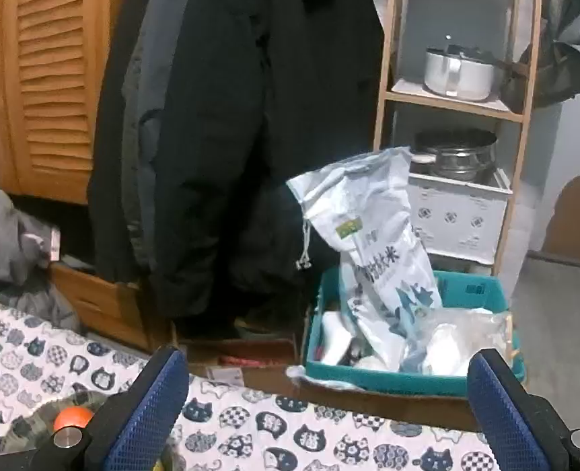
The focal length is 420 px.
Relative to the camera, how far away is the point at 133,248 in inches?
30.21

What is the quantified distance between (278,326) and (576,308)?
1093 mm

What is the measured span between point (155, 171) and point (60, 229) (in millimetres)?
635

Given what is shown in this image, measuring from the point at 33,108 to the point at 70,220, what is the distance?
379 millimetres

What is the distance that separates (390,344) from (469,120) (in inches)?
25.07

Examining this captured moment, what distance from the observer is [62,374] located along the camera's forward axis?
1.724ft

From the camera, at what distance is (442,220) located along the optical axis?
2.546 ft

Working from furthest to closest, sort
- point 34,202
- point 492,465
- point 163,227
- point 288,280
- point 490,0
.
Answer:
point 34,202
point 490,0
point 288,280
point 163,227
point 492,465

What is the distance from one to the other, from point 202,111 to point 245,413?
43.6 centimetres

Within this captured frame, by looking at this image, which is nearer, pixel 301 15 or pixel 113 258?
pixel 301 15

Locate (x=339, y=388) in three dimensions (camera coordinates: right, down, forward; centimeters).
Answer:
(7.2, 23.1, 59.5)

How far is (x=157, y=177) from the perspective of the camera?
652 mm

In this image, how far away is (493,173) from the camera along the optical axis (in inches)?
32.13

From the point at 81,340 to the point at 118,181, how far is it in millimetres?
295

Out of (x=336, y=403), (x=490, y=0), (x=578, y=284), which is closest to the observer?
(x=336, y=403)

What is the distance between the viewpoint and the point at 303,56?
0.637 m

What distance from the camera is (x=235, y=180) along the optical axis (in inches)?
25.79

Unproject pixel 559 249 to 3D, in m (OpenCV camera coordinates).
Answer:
(1.139, 0.053, 1.499)

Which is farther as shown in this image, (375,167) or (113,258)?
(113,258)

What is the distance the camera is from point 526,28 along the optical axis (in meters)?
0.802

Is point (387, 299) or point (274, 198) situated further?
point (274, 198)

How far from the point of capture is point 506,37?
85.4 centimetres

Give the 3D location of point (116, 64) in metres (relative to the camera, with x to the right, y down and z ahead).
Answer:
(-0.320, -0.308, 0.665)
